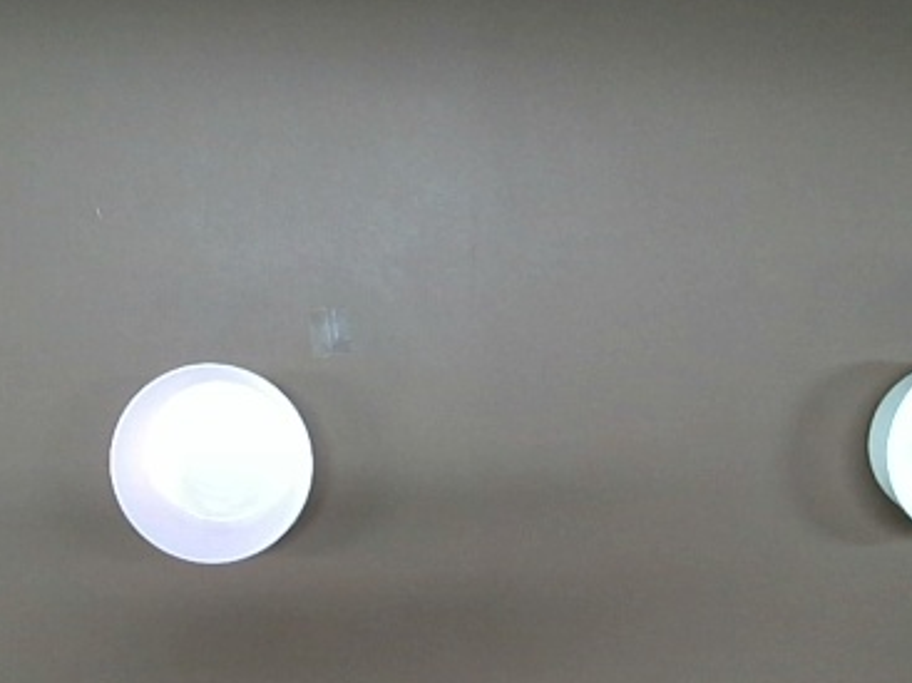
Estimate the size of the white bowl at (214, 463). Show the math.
Real size ≈ 12.2 cm
Opposite edges: (110, 463), (311, 463)
Size in pixels = 311 − 110 = 201 px
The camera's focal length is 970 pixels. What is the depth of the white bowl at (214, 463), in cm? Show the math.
Distance from the camera = focal length × real size / size in pixels = 970 × 12.2 / 201 = 58.9 cm
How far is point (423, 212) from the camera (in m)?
0.594
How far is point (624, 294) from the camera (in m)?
0.599
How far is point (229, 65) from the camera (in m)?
0.585
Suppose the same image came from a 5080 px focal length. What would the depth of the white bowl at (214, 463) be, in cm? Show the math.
Distance from the camera = focal length × real size / size in pixels = 5080 × 12.2 / 201 = 308.3 cm
